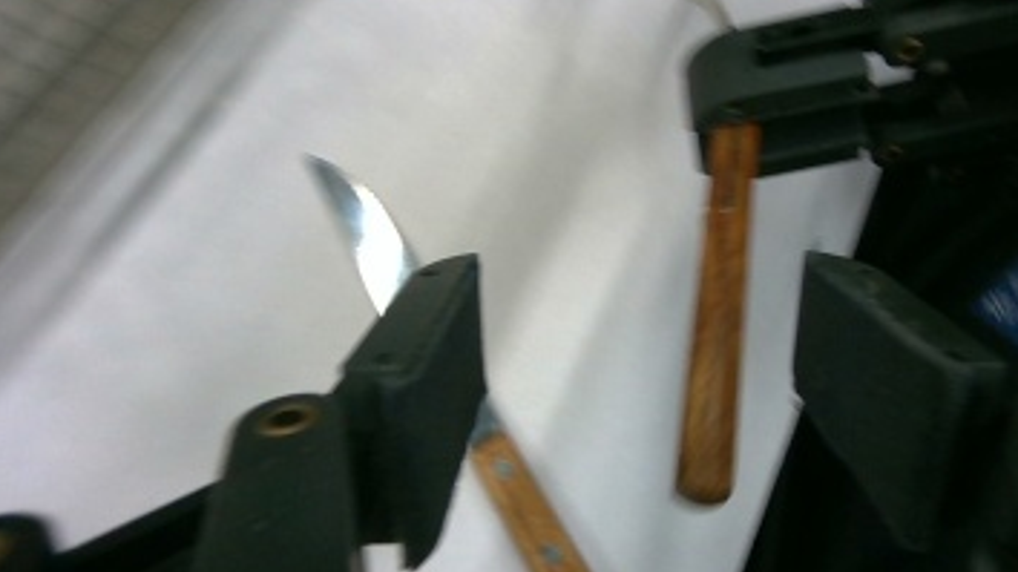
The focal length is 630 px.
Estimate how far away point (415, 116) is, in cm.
21.7
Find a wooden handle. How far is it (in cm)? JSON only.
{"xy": [553, 556], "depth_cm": 17.6}
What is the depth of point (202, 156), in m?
0.201
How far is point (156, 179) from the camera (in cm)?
19.6
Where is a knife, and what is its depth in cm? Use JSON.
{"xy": [386, 263], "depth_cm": 20.2}
